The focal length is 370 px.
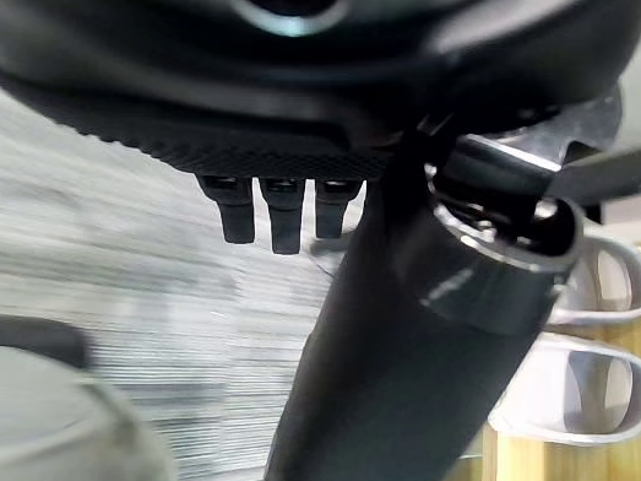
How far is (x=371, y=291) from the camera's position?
2.25 inches

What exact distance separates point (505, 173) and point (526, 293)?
1.8 centimetres

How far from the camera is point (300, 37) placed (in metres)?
0.046

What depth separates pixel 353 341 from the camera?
0.060 meters

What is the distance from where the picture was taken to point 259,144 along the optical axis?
64 millimetres

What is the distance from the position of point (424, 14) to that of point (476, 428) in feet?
0.209

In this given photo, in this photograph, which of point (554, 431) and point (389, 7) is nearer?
point (389, 7)

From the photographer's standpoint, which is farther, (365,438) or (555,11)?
(365,438)

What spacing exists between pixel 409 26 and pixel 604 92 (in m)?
0.035

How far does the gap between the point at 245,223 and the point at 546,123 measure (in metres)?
0.143

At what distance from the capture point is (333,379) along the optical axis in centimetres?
6.4

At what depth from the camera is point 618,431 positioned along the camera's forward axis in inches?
12.37

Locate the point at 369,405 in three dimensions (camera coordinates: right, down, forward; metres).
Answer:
(0.008, 0.027, 0.061)

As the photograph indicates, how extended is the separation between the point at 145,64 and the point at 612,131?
70mm

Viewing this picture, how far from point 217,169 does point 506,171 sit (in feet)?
0.178

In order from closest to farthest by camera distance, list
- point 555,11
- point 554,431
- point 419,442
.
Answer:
point 555,11
point 419,442
point 554,431

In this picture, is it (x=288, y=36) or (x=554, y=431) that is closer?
(x=288, y=36)

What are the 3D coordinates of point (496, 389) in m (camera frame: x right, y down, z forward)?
(0.028, 0.024, 0.058)

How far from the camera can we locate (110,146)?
0.457 m

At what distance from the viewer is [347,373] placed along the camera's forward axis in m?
0.062

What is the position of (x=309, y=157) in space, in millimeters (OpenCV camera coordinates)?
(-2, -15, 70)

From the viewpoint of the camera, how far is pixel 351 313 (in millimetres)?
61

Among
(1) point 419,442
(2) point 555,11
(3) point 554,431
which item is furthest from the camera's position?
(3) point 554,431
